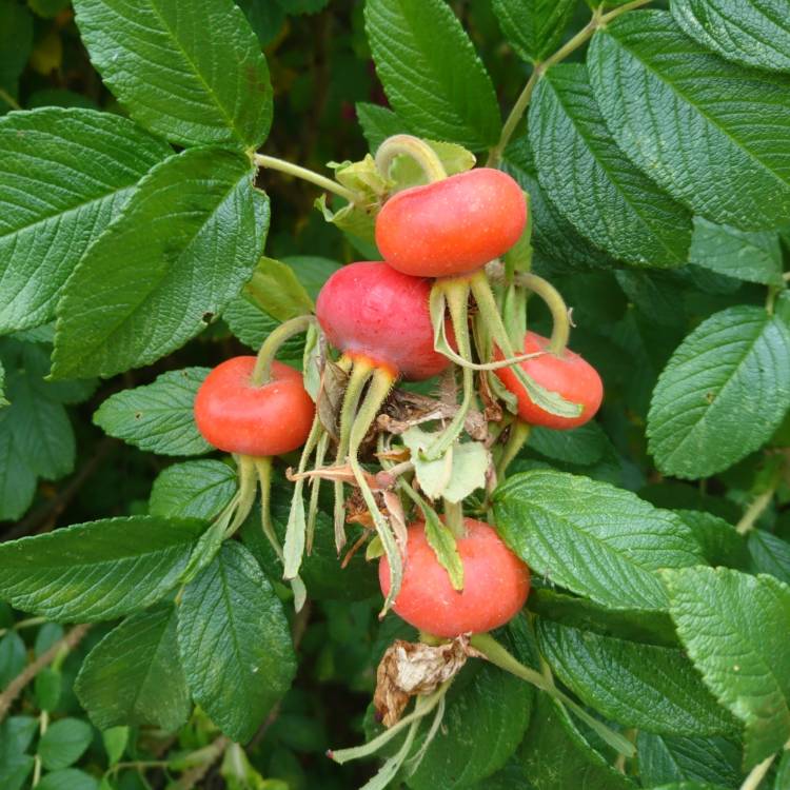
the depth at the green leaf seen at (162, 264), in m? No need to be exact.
Approximately 0.23 metres
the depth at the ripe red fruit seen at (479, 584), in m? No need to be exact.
Approximately 0.22 metres
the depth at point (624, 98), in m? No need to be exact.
Approximately 0.25 metres
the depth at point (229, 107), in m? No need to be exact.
Approximately 0.24 metres
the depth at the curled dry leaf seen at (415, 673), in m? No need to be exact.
Approximately 0.23 metres
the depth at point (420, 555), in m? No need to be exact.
Approximately 0.22 metres
